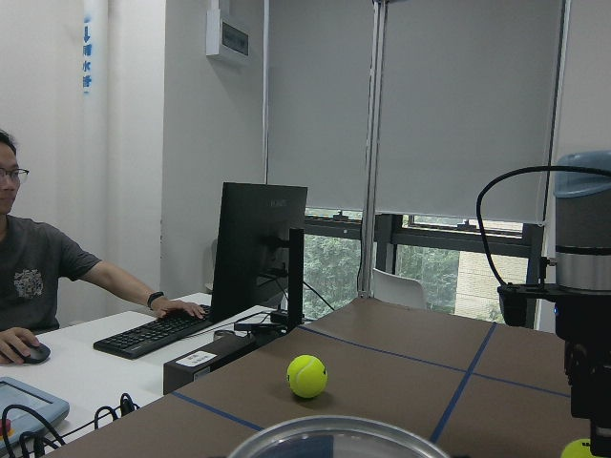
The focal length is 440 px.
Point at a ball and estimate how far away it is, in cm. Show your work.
Position in the image: (306, 372)
Endpoints: (292, 361), (321, 390)
Span in the image = sqrt((321 - 292)**2 + (390 - 361)**2) = 41 px
Real span ~ 6.6 cm
Depth = focal length * real span / span in the image = 440 * 6.6 / 41 = 70.8 cm
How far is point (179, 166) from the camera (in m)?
2.365
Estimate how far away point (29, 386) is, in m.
0.860
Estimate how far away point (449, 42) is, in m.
2.394
